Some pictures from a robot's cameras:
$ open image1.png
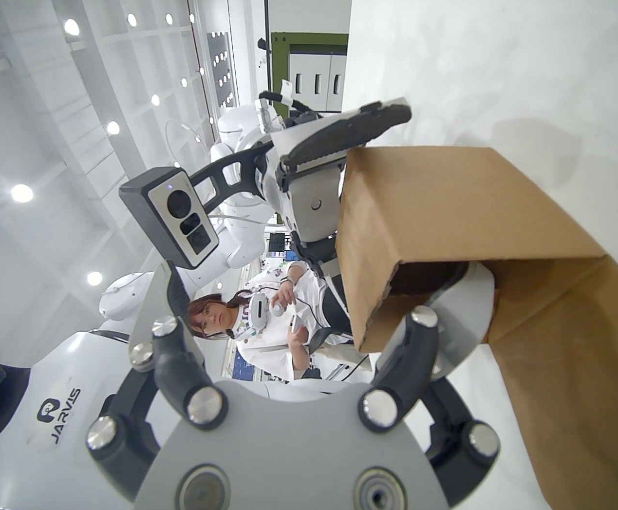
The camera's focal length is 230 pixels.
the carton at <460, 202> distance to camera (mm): 89
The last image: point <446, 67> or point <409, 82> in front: point <446, 67>
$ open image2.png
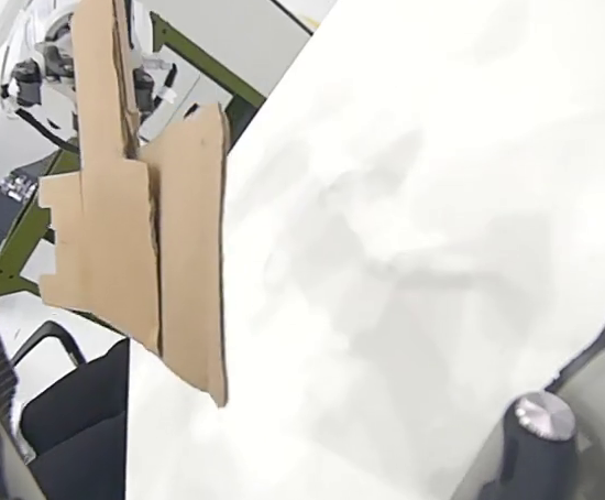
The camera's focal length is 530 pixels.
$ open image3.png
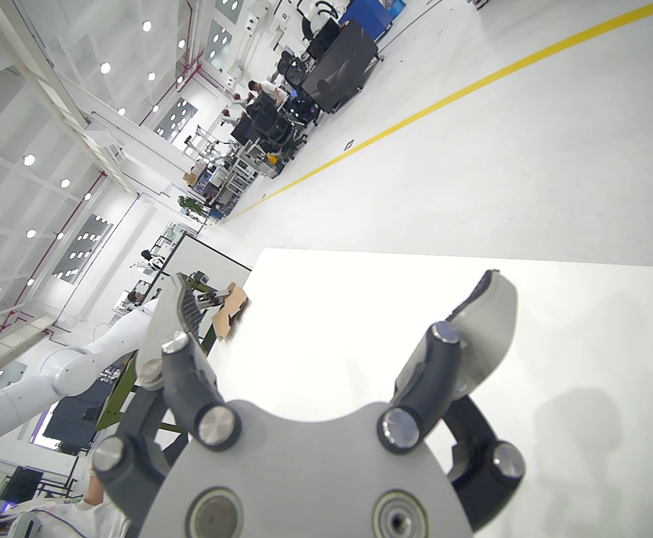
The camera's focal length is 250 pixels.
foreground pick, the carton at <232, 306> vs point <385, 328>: point <385, 328>
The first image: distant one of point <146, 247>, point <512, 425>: point <146, 247>
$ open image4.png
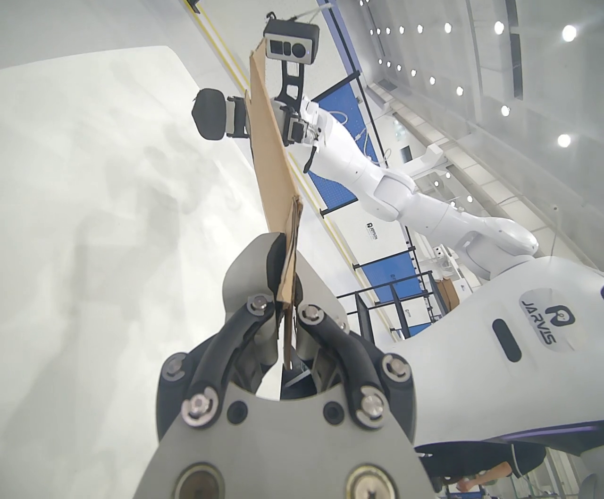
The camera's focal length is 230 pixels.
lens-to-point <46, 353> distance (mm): 172
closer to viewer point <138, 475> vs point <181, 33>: point <138, 475>
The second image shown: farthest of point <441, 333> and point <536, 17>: point <536, 17>
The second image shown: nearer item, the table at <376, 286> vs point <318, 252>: table at <376, 286>
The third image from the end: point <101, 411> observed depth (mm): 920
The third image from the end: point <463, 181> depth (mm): 355
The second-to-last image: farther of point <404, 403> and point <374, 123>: point <374, 123>
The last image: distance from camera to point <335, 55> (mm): 2250
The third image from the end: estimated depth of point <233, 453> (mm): 427
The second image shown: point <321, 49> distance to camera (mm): 656
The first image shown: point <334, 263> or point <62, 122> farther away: point <62, 122>
